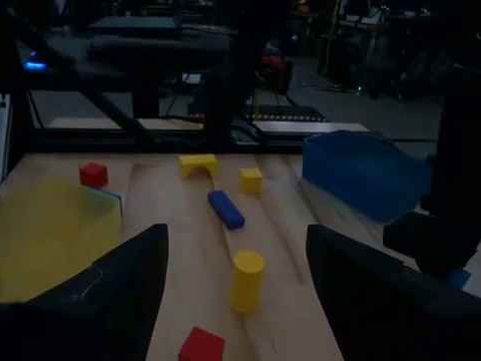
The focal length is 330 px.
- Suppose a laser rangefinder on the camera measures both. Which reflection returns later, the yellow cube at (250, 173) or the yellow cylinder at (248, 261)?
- The yellow cube.
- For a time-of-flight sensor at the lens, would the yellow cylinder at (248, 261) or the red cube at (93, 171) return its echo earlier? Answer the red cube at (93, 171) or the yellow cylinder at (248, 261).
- The yellow cylinder.
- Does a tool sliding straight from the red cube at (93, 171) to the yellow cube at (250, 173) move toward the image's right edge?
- Yes.
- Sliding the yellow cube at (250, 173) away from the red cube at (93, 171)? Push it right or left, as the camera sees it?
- Right.
